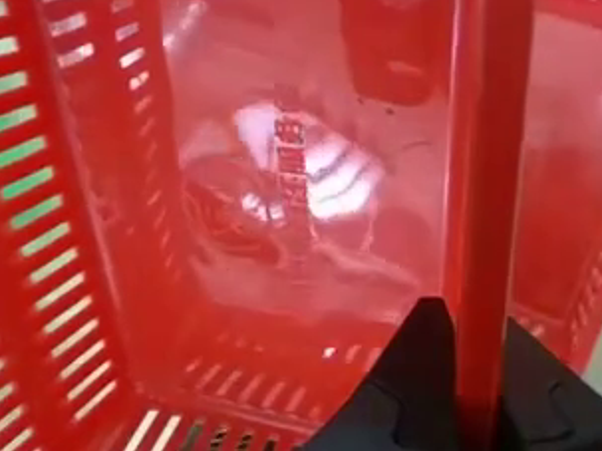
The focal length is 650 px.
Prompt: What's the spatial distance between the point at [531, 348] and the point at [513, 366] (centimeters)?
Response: Straight line: 0.7 centimeters.

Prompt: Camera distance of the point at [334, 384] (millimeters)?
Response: The camera is 189 millimeters from the point at [334, 384].

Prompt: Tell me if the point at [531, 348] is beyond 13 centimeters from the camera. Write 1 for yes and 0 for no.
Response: 0

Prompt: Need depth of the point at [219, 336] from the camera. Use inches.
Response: It's about 7.8 inches away.

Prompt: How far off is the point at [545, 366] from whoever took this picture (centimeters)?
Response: The camera is 7.5 centimeters from the point at [545, 366].

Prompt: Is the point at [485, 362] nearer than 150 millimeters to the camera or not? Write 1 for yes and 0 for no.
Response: 1

